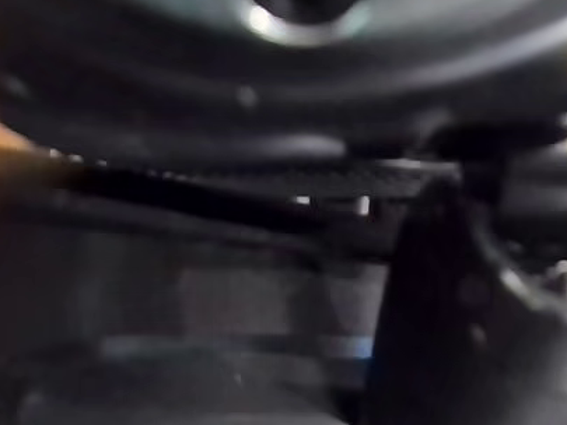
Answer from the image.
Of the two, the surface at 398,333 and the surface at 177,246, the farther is the surface at 177,246.
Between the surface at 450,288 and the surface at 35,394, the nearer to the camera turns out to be the surface at 450,288.
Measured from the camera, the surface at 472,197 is 61 mm away.
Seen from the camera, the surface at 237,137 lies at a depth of 56 mm.
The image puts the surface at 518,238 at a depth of 60 mm.
